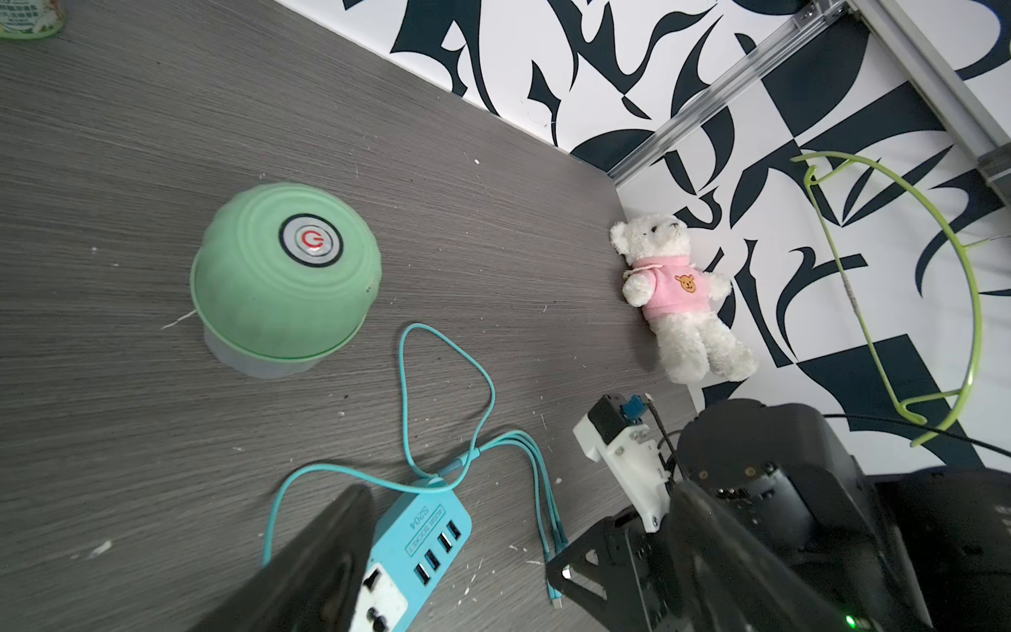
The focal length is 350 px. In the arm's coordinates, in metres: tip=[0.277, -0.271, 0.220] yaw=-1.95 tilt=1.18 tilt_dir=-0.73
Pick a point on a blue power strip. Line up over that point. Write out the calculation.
Blue power strip: at (423, 530)
Spot straight below the gripper: (310, 533)
Error right in the picture ≈ 0.064 m
Error up in the picture ≈ 0.003 m
Picture right, in the arm's axes = (cos(yaw), sin(yaw)) = (cos(-1.95), sin(-1.95)) = (-0.370, -0.929)
Picture up, in the arm's axes = (-sin(yaw), cos(yaw)) = (0.929, -0.370)
Move = error right × picture right + error up × picture up = 0.064 × (-0.370, -0.929) + 0.003 × (0.929, -0.370) = (-0.021, -0.061) m
New position = tip + move = (0.277, -0.271) + (-0.021, -0.061) = (0.256, -0.332) m
Distance to move = √((-0.021)² + (-0.061)²) = 0.065 m
Already lined up (within 0.02 m)? 0.065 ≥ 0.02, so no
